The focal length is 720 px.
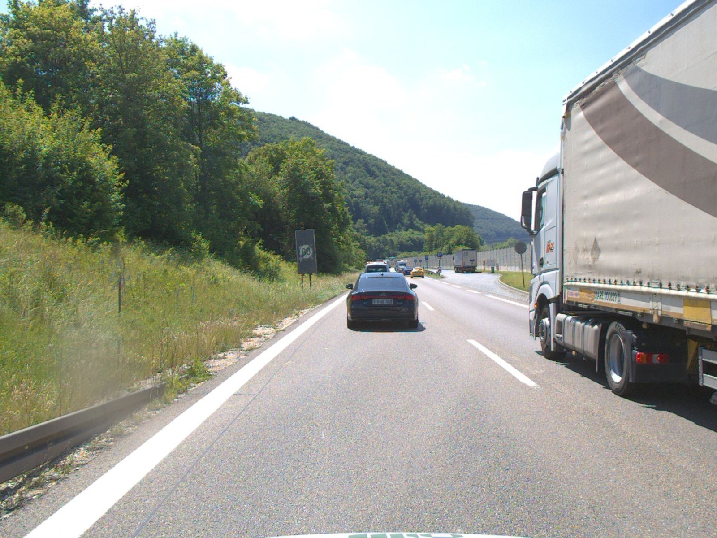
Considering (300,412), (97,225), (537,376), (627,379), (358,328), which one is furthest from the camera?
(97,225)

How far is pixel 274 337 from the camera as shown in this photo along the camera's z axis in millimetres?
16917

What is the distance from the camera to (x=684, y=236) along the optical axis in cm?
722

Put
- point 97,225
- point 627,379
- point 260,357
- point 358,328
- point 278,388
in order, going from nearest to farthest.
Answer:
1. point 627,379
2. point 278,388
3. point 260,357
4. point 358,328
5. point 97,225

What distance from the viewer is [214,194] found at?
47738 millimetres

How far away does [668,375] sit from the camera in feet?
26.2

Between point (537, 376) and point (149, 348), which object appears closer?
point (537, 376)

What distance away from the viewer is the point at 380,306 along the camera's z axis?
17839 mm

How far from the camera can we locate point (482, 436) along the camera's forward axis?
6.68 m

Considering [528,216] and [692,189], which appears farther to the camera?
[528,216]

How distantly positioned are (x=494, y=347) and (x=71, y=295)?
8.68 metres

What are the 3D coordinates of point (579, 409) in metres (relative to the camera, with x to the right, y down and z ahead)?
(2.47, 1.49, 8.08)

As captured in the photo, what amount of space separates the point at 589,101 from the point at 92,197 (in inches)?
880

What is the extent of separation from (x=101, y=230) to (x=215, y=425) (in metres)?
22.2

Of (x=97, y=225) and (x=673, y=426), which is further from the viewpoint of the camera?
(x=97, y=225)

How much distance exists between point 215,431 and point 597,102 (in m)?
6.47

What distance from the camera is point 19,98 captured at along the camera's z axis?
3007cm

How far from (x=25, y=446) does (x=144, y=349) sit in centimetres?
695

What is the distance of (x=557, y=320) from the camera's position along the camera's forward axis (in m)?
12.1

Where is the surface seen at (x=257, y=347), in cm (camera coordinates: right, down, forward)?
(-203, 151, 1463)

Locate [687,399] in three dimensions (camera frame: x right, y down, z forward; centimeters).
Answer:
(379, 143, 831)

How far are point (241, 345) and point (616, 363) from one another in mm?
8057

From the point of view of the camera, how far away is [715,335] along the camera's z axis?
6.71 metres
